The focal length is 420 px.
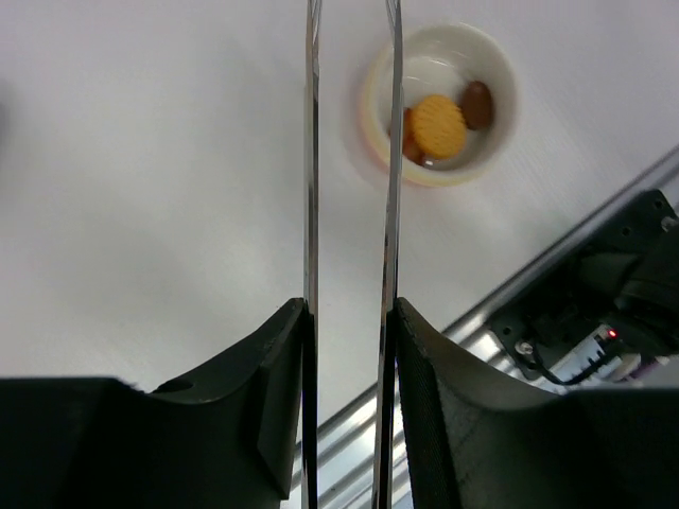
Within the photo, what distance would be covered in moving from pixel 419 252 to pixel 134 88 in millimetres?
255

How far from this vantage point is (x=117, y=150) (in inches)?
12.10

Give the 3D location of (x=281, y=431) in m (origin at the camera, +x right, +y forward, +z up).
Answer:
(-0.015, 0.099, -0.042)

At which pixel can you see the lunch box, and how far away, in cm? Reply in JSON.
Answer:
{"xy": [446, 51], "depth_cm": 31.9}

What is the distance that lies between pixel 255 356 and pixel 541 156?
34.2 centimetres

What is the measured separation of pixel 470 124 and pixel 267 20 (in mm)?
175

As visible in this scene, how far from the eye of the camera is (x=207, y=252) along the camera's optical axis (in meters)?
0.32

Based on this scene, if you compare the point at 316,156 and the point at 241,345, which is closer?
the point at 241,345

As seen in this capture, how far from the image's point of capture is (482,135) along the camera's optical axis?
323mm

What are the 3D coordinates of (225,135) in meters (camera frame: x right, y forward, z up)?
(-0.092, 0.318, 0.092)

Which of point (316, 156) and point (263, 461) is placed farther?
point (316, 156)

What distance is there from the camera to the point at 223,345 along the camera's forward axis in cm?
33.0

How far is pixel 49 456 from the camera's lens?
31 mm

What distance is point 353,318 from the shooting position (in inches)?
13.51

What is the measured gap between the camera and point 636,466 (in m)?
0.03

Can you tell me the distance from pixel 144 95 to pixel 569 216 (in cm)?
36.3

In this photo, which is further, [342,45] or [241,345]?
[342,45]

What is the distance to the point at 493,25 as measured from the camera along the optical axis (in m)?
0.34
